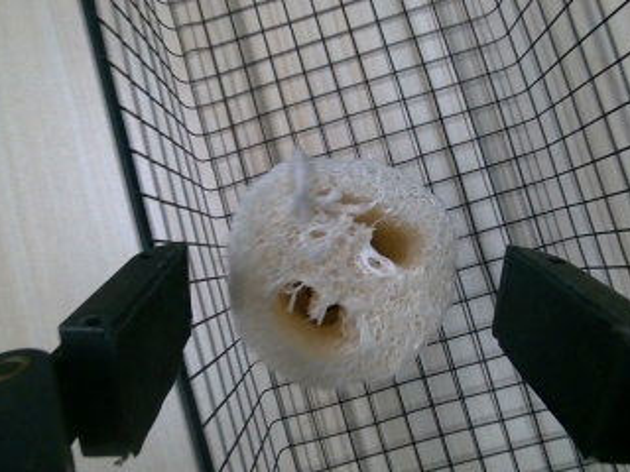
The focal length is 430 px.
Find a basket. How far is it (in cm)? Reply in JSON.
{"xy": [516, 99], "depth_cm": 18.6}
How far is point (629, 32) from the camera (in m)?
0.182
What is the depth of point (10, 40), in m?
0.207
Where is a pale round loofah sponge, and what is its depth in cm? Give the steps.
Position in the image: (343, 240)
Edges: (333, 386), (347, 162)
Apparent size = √((347 - 333)² + (386 - 162)²) = 224 px
Physical size ≈ 5.9 cm
Depth = focal length × physical size / apparent size = 430 × 5.9 / 224 = 11.3 cm
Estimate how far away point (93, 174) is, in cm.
20.0
